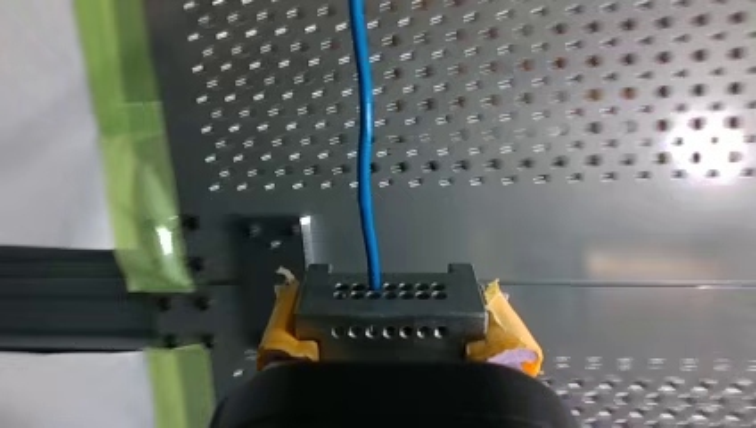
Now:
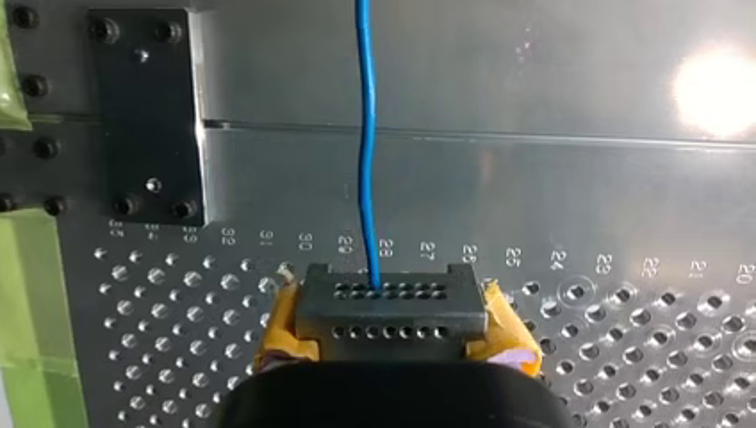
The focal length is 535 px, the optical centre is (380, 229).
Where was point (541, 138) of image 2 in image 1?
[537, 280]
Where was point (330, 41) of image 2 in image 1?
[395, 228]
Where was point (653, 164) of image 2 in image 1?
[612, 293]
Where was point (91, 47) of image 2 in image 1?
[239, 239]
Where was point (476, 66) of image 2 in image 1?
[490, 239]
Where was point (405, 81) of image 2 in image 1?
[445, 249]
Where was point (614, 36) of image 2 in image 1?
[575, 218]
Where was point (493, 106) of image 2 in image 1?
[503, 262]
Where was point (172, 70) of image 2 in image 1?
[293, 251]
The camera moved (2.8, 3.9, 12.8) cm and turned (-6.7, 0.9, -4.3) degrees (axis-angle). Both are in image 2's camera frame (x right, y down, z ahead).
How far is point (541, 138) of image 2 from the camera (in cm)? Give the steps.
Match in image 1: (537, 280)
Lens distortion: small
Without the rotation = (537, 280) rotated by (6.7, -0.9, 4.3) degrees = (525, 228)
Shift in y = 228 - 138 = 90 px
Pixels from centre = 228 - 229 = -1 px
Depth = (focal length · move down - pixels from centre · move ahead) / shift = (535 · 3.9 - (-1) · 12.8) / 90 = (2086.5 - (-12.8)) / 90 = 2099.3 / 90 = 23.3 cm
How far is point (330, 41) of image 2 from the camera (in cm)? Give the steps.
Match in image 1: (395, 228)
Lens distortion: small
Without the rotation = (395, 228) rotated by (6.7, -0.9, 4.3) degrees = (389, 166)
Shift in y = 166 - 41 = 125 px
Pixels from centre = 166 - 229 = -63 px
Depth = (focal length · move down - pixels from centre · move ahead) / shift = (535 · 3.9 - (-63) · 12.8) / 125 = (2086.5 - (-806.4)) / 125 = 2892.9 / 125 = 23.1 cm
